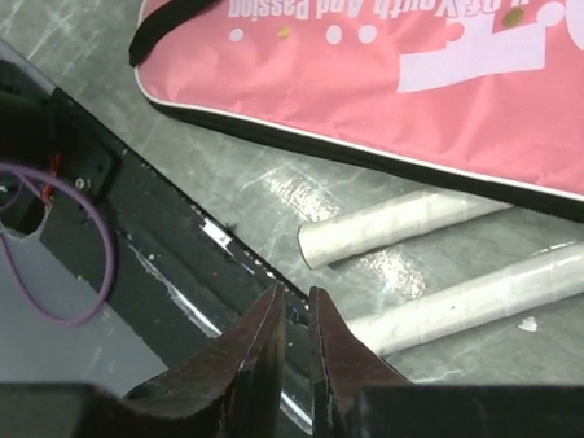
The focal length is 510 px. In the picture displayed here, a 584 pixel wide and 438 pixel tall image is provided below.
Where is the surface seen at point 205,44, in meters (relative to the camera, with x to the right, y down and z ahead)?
(-0.063, -0.126, 0.375)

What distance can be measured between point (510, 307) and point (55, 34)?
46.8 centimetres

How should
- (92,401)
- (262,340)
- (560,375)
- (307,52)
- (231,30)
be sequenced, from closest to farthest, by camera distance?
(92,401)
(262,340)
(560,375)
(307,52)
(231,30)

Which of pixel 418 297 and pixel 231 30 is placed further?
pixel 231 30

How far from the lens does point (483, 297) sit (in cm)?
26.9

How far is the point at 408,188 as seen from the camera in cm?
31.7

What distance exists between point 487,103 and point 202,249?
9.06 inches

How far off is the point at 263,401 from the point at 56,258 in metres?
0.429

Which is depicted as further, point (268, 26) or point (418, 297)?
point (268, 26)

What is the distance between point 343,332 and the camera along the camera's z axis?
105 mm

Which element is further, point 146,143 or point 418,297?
point 146,143

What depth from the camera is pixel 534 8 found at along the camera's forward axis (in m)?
0.261

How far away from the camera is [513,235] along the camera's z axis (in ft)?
0.939

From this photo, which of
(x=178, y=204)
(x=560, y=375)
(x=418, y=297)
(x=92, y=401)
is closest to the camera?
(x=92, y=401)

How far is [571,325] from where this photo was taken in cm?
26.9

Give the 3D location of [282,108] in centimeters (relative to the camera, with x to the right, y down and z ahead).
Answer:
(-0.6, -7.2, 33.7)

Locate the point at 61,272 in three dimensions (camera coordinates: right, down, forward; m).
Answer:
(-0.210, 0.049, 0.470)

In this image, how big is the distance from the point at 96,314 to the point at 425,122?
1.058 ft

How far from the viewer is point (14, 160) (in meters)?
0.443

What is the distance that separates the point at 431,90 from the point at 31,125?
33.9 centimetres

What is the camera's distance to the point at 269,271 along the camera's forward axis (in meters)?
0.364

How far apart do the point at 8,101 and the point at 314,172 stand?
268mm

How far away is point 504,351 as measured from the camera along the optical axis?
285mm
